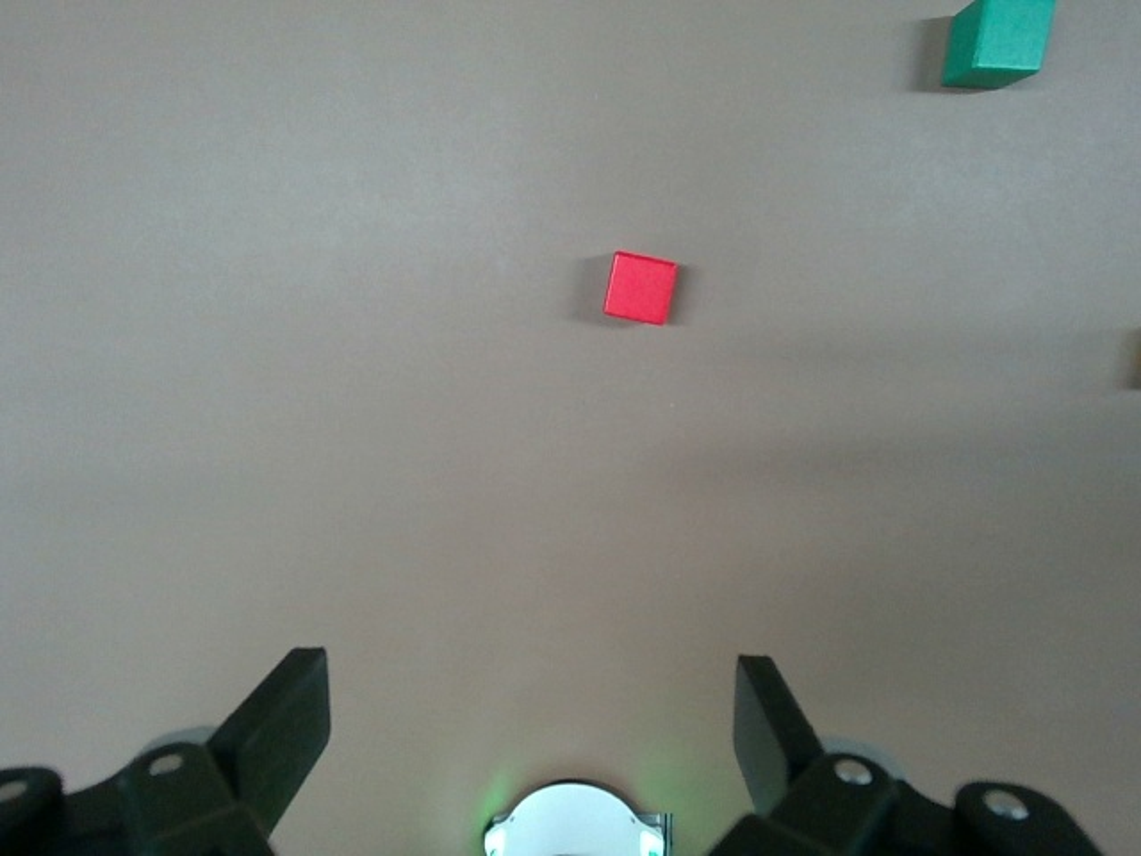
To keep a tool well away from the blue block at pixel (995,45), on which side of the red block at pixel (639,293) should it wait, left or right in the image? Format: JSON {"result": "left"}
Which way, right or left, would the blue block at pixel (995,45) travel in the picture if someone kicked it straight away from the red block at pixel (639,293)? Format: JSON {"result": "right"}
